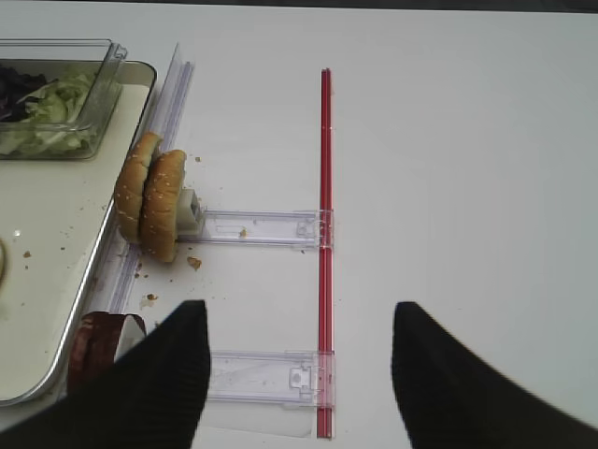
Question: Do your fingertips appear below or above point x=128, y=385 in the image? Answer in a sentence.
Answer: In the image, the fingertips are above point x=128, y=385.

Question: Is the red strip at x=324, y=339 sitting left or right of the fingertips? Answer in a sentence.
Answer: To reach the red strip at x=324, y=339, the hand has to go right.

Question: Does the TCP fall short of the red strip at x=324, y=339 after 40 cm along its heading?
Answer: Nope

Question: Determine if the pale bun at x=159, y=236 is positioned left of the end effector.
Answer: Yep

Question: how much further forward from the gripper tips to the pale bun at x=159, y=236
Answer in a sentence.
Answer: Moving straight along its axis, the tool tip reaches the level of the pale bun at x=159, y=236 after 21.0 cm.

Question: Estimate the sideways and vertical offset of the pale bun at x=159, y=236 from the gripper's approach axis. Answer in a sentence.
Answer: In gripper coordinates, pointing the fingers straight at the pale bun at x=159, y=236 calls for a shift of 10.4 cm to the left and 6.8 cm down.

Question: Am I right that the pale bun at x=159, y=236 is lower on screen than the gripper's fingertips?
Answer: Nope.

